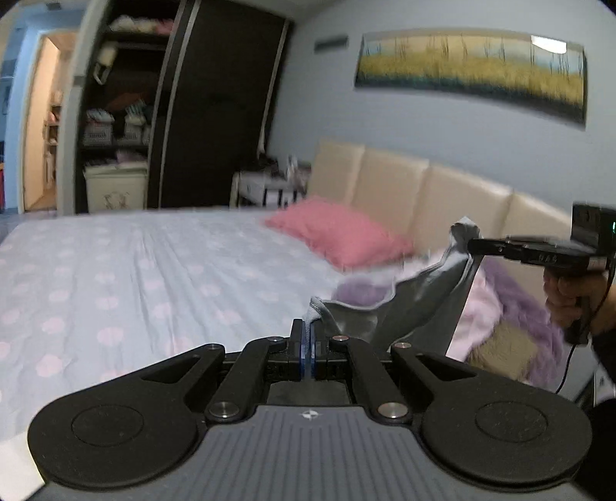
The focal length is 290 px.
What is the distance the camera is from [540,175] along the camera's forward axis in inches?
39.29

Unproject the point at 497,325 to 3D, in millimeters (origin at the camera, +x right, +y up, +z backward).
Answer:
(564, -200, -732)

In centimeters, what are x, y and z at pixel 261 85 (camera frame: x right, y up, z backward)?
(-47.6, 166.2, -239.7)

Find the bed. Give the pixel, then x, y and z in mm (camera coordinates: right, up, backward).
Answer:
(154, 269), at (-540, -38, -893)

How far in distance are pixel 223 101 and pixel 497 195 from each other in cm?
230.2

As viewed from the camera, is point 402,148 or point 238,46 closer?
point 402,148

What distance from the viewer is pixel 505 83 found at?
39.57 inches

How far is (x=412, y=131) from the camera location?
59.68 inches

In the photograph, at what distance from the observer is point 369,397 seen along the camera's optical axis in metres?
0.065

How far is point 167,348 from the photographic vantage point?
0.589m

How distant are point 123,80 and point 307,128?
1811 millimetres

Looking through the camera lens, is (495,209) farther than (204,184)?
No

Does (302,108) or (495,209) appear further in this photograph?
(302,108)

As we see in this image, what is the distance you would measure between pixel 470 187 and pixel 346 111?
112.3 cm

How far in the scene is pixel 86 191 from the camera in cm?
189.7

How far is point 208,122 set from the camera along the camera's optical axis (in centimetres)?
226.0

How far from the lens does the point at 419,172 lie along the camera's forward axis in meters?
1.414

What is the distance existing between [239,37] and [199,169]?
133.4cm
